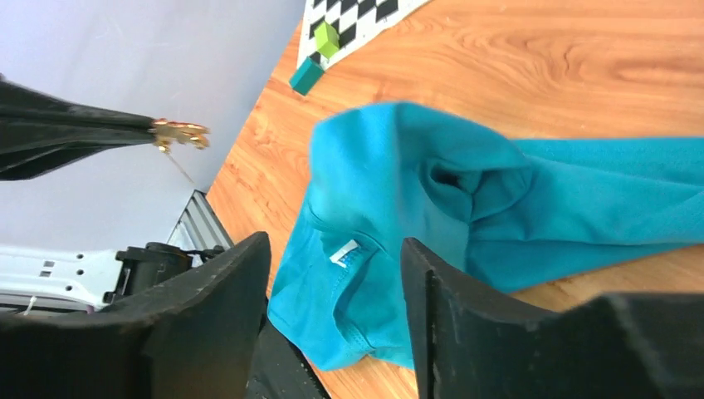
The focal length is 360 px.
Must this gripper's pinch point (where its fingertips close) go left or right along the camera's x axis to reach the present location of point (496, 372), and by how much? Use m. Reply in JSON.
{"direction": "right", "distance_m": 0.029}

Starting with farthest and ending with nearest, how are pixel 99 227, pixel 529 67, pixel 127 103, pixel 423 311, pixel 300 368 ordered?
pixel 99 227
pixel 127 103
pixel 300 368
pixel 529 67
pixel 423 311

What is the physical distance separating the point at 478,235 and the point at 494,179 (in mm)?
45

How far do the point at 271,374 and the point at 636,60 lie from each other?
444 mm

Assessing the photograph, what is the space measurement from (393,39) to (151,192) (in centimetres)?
54.0

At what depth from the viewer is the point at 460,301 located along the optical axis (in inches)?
3.02

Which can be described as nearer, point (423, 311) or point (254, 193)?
point (423, 311)

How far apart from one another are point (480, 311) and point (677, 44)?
0.943ft

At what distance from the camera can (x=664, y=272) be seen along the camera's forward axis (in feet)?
0.673

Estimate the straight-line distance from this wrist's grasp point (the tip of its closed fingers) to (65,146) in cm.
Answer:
16.6

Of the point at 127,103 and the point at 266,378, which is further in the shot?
the point at 127,103

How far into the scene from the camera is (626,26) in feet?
0.866

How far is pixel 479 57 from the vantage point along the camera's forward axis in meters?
0.349

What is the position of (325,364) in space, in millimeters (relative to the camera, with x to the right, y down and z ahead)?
(-20, 148, 314)

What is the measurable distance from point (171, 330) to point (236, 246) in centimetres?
6.0

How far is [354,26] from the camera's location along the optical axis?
523 millimetres

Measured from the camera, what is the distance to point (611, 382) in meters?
0.033

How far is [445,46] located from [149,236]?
2.168 feet

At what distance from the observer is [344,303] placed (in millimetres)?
285

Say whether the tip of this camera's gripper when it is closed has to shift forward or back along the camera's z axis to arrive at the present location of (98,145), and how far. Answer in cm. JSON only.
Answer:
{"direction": "forward", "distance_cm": 5.3}

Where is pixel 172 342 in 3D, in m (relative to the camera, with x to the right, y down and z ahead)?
(-0.034, 0.028, 0.068)

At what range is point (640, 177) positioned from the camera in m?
0.218

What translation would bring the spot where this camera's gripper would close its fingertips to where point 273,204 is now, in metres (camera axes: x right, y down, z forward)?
(-0.103, -0.008, 0.370)

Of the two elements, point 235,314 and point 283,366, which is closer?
point 235,314

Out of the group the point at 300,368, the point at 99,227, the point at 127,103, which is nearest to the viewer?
the point at 300,368

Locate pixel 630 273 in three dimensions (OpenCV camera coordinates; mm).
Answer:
(172, 46, 215)

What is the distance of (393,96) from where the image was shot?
0.416 metres
